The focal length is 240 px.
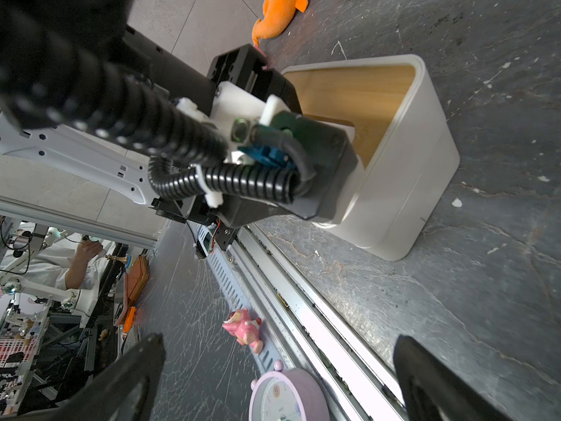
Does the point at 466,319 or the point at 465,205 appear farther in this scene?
the point at 465,205

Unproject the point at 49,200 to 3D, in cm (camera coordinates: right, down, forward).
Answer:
(-61.2, -2.6, 63.5)

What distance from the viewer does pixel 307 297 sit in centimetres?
30.2

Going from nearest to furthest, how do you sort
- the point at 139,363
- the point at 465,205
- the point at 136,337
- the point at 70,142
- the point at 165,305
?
the point at 139,363
the point at 465,205
the point at 70,142
the point at 165,305
the point at 136,337

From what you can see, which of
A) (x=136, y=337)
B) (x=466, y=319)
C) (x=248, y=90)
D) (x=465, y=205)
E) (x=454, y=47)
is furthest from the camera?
(x=136, y=337)

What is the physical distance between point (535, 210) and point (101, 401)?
268 mm

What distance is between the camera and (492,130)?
0.211 m

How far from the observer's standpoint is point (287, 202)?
0.305ft

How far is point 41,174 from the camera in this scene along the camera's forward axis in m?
0.608

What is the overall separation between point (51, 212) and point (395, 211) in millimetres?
833

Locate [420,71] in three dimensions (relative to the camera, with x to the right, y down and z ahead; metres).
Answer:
(0.087, -0.080, 0.146)

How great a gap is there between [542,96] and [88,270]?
5.091 feet

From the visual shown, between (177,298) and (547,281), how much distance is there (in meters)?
0.586

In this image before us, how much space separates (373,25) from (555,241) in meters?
0.347

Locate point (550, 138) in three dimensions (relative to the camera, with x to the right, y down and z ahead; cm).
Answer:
(20.9, -5.2, 18.2)

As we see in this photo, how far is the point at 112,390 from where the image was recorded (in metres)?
0.068

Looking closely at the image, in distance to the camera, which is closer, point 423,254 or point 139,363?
point 139,363

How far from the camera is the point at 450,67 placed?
0.840 feet

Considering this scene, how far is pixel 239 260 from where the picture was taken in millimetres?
415

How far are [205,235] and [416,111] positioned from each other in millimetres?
465

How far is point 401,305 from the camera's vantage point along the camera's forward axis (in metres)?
0.220

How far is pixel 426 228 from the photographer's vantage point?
0.225 metres

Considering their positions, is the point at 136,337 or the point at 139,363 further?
the point at 136,337
